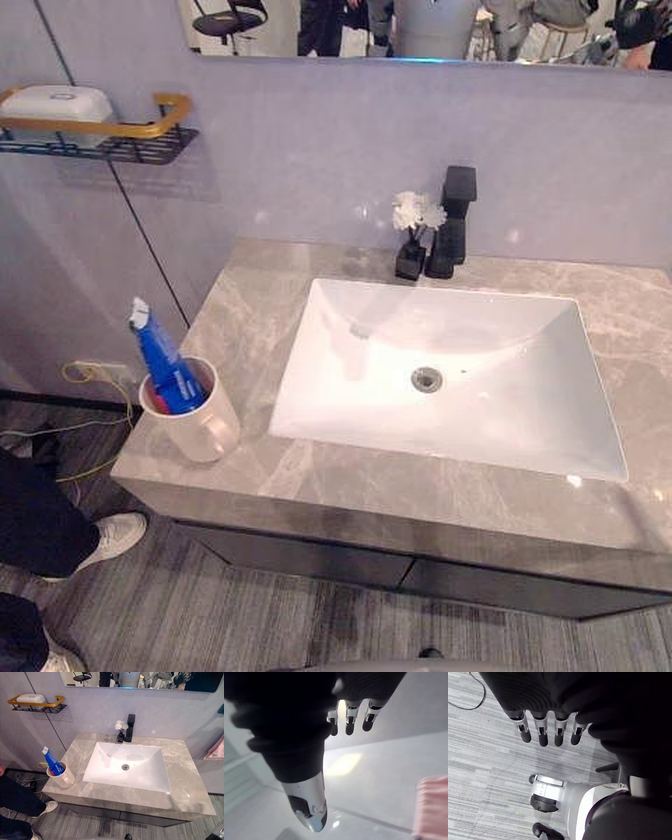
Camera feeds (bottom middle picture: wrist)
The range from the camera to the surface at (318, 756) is 65 mm.
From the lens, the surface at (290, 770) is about 61 mm away.
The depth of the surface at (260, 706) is 42 mm.
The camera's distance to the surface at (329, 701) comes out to 51 mm.
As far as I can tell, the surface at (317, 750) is 62 mm from the camera.
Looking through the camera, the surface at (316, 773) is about 70 mm away.
